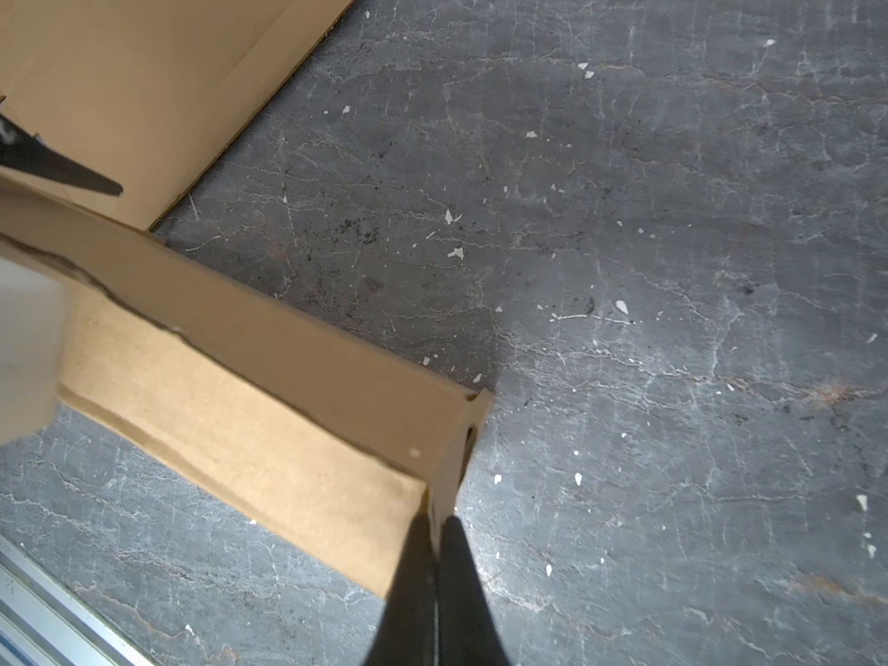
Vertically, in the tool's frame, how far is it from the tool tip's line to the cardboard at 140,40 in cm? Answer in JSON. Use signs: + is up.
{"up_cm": 11.5}
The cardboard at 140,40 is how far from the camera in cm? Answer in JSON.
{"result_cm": 34.9}
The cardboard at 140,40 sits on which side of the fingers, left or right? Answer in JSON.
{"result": "left"}
